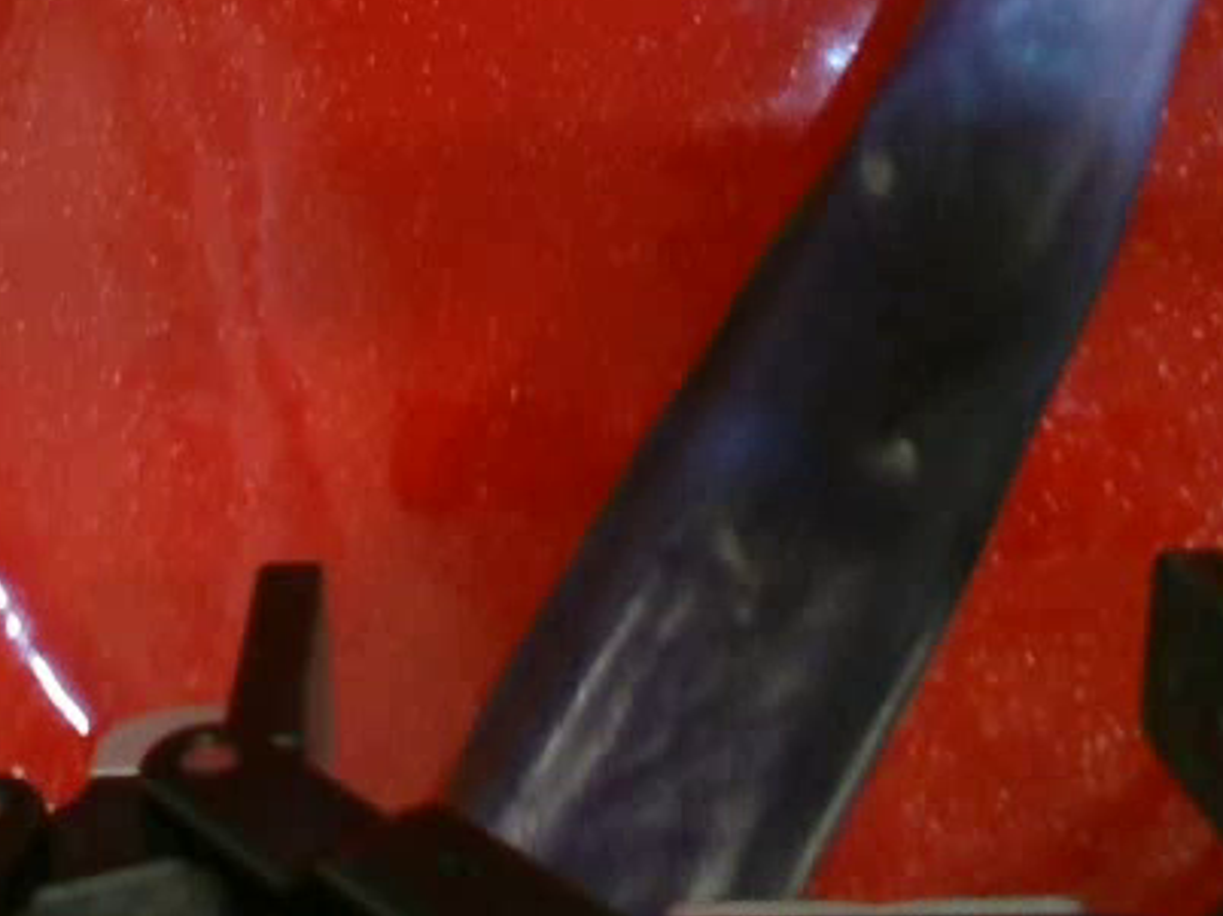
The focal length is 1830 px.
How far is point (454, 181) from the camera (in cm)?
24.1
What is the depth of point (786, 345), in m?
0.208
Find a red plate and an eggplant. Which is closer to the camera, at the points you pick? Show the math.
Red plate: pixel (250, 34), depth ≈ 24.3 cm
Eggplant: pixel (682, 725), depth ≈ 20.8 cm
Depths: 20.8 < 24.3
Closer: eggplant
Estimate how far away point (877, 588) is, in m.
0.204
